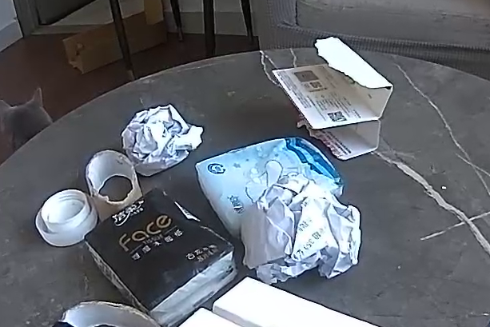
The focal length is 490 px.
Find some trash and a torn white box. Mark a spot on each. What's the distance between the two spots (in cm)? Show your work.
Trash: pixel (157, 139), depth ≈ 30.7 cm
Torn white box: pixel (340, 99), depth ≈ 33.3 cm
Difference in the image plane ≈ 12.3 cm
Depth difference = 33.3 − 30.7 = 2.6 cm
Distance = √(difference in the image plane² + depth difference²) = √(12.3² + 2.6²) = 12.6 cm
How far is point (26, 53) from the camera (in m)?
2.023
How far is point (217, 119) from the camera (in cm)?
38.2
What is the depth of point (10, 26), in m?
2.132
